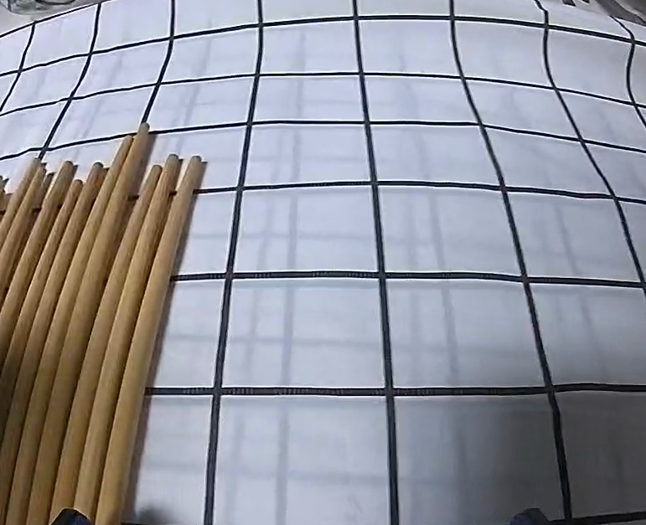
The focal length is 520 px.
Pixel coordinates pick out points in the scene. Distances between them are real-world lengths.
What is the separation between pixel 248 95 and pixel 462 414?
0.531ft

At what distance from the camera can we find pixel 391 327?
14.7cm

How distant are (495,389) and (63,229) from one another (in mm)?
155

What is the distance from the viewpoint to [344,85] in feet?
0.73

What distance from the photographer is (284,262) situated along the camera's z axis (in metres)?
0.16

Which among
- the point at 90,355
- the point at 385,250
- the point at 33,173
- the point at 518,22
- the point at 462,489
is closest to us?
the point at 462,489

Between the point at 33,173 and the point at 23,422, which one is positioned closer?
the point at 23,422

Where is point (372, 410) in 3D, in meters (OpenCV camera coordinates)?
(0.013, 0.039, 0.131)

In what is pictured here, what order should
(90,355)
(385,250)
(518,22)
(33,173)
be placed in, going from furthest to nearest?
(518,22) > (33,173) > (385,250) > (90,355)

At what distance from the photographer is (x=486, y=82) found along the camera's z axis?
0.744ft

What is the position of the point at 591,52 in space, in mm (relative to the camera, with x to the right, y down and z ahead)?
(135, -116, 225)

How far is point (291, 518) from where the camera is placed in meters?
0.11

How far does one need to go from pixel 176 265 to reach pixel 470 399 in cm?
9.9

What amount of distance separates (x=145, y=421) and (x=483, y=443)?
92 mm

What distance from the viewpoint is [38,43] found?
255 mm

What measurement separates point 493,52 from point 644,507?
0.692ft

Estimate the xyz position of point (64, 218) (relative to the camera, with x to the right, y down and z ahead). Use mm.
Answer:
(-95, -21, 175)

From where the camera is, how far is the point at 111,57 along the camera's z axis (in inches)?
9.72

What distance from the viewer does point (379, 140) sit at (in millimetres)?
198

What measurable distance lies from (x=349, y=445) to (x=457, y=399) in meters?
0.03

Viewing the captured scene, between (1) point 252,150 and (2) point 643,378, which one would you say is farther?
(1) point 252,150

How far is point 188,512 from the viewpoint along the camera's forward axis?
0.376ft

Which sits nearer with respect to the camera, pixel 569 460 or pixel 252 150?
pixel 569 460
